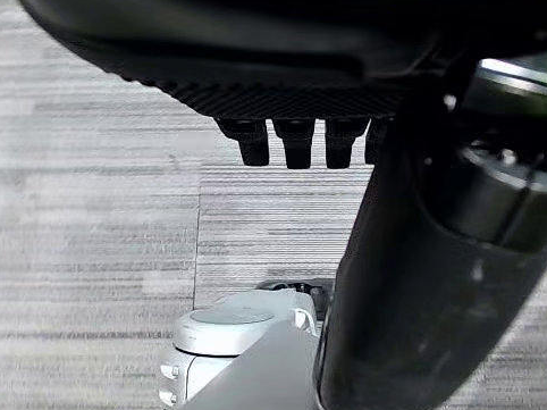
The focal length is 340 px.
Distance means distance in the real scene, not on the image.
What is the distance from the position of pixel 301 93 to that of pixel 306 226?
559 mm

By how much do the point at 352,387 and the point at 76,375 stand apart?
2.375ft

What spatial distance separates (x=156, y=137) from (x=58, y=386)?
472mm

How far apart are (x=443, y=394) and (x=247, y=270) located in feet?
1.873

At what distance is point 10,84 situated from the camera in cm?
77.4

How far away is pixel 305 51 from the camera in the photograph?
50 mm

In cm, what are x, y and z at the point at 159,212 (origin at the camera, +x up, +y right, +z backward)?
(-1.6, -20.5, -67.5)

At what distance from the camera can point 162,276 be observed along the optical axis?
650mm

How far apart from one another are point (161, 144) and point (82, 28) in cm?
68.5

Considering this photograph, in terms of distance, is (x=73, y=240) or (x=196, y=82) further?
(x=73, y=240)

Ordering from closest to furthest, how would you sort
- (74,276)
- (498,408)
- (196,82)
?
1. (196,82)
2. (498,408)
3. (74,276)

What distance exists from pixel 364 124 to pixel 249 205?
0.528 meters

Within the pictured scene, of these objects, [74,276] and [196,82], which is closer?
[196,82]

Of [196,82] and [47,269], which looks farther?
[47,269]

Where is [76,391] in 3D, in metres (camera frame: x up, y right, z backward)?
(-0.324, -0.337, -0.643)

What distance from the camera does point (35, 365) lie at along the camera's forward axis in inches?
26.10

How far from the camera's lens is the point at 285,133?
0.151m

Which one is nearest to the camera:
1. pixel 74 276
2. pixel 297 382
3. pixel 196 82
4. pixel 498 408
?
pixel 196 82

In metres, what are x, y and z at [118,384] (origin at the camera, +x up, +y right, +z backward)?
(-0.311, -0.263, -0.632)

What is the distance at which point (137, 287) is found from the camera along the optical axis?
653 mm

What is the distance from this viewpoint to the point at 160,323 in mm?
635

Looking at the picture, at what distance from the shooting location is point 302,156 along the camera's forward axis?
181mm

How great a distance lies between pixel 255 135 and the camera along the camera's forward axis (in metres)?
0.142
